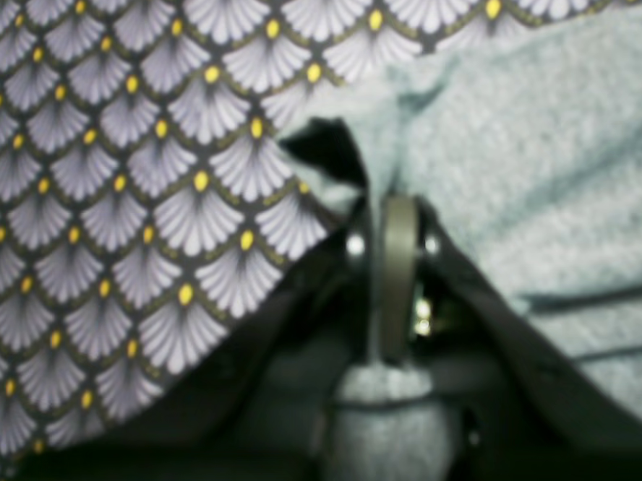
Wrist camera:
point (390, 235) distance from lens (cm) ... 9.3
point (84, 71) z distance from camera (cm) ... 18.1
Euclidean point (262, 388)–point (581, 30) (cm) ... 12.6
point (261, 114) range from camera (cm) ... 14.4
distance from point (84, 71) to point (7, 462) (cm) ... 15.8
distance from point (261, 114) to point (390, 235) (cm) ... 7.6
